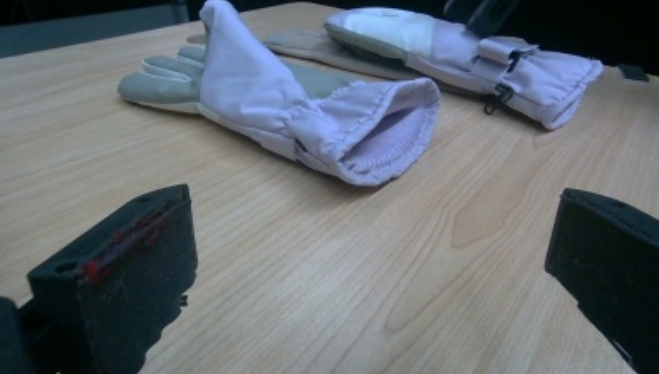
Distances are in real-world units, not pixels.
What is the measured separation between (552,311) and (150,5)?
0.993 meters

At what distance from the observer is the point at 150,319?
0.074 m

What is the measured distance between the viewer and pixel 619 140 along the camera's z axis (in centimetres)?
26.2

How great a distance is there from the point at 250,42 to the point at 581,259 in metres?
0.225

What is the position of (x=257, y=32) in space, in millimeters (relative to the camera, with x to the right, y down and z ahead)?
(-94, -201, 473)

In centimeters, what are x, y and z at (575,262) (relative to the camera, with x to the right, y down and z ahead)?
(5.3, 1.6, 7.7)

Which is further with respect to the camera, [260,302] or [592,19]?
[592,19]

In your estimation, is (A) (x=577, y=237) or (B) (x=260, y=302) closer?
(A) (x=577, y=237)

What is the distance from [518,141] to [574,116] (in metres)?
0.077

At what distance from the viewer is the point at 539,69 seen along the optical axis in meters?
0.269

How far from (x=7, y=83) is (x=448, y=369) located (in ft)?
1.375

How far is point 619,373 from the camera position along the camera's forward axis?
12.6 cm

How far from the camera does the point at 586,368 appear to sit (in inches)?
5.00

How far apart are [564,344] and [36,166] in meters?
0.292

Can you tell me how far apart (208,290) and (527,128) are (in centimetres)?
25.2

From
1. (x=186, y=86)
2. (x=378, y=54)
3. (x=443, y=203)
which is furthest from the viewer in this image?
(x=378, y=54)

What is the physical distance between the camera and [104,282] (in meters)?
0.061

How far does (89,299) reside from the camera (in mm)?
58

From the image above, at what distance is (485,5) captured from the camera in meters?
0.283

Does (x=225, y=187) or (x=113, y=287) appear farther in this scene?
(x=225, y=187)

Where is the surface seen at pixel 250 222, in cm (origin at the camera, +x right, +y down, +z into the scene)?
(-4.0, 1.8, 18.6)

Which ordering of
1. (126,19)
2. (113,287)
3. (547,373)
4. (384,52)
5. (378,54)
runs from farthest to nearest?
(126,19) > (378,54) > (384,52) > (547,373) > (113,287)

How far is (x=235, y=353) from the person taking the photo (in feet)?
0.427
